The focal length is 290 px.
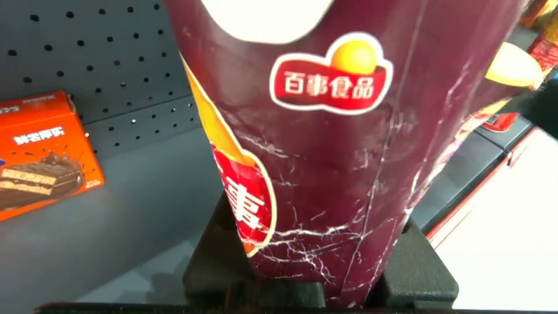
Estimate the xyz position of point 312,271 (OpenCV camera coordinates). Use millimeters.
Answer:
(7, 25, 64)

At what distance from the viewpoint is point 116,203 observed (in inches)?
11.78

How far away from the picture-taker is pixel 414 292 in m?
0.067

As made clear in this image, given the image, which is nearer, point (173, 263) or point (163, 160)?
point (173, 263)

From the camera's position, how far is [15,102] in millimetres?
241

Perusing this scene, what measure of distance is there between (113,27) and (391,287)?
0.306 m

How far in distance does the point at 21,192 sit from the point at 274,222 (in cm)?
31.0

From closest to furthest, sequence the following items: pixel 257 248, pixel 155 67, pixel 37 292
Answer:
pixel 257 248
pixel 37 292
pixel 155 67

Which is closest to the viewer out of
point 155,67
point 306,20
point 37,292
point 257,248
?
point 306,20

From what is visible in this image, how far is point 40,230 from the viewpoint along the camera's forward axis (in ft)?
0.866

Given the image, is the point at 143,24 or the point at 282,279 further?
the point at 143,24

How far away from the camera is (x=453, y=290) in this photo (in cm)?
6.7

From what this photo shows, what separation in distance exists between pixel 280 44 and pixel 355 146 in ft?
0.059

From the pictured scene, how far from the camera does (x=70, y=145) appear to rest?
26.1cm

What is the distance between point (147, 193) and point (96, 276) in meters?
0.096

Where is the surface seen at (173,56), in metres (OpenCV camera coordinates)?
(-0.116, -0.114, 0.317)

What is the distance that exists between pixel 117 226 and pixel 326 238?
28.6 centimetres

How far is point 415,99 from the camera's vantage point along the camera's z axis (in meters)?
0.038

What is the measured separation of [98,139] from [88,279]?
0.149 metres

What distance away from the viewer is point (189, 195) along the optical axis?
324mm

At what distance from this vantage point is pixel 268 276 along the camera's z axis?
0.220ft

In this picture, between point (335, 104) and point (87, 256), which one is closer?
point (335, 104)

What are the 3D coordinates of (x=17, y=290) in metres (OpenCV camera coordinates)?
(-0.209, 0.104, 0.228)
